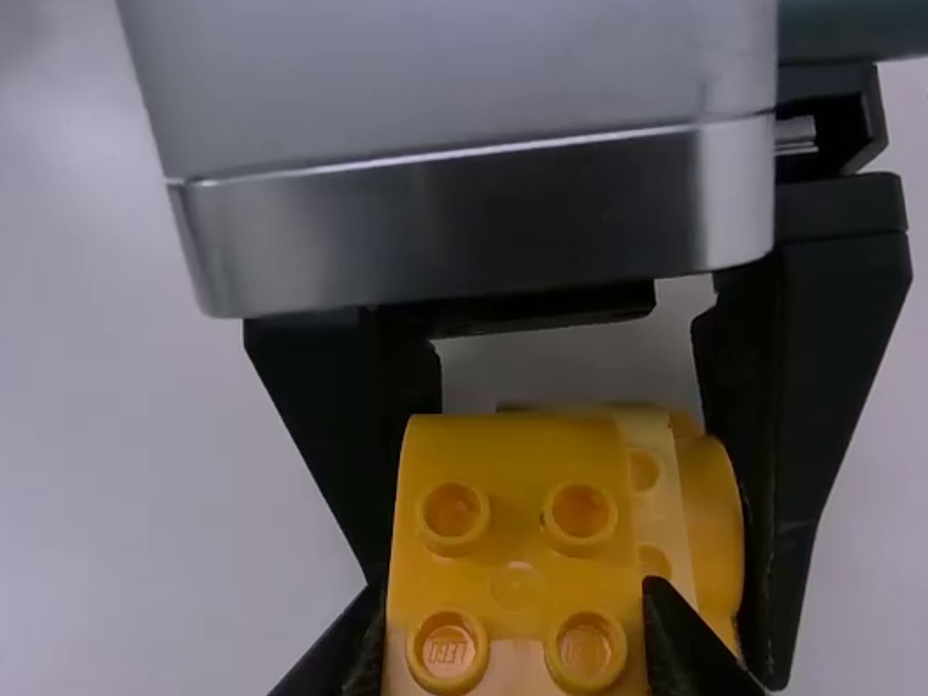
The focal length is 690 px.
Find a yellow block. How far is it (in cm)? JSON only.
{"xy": [514, 649], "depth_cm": 8.2}
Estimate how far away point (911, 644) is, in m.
0.139
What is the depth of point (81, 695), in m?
0.140
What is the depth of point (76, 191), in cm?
22.9
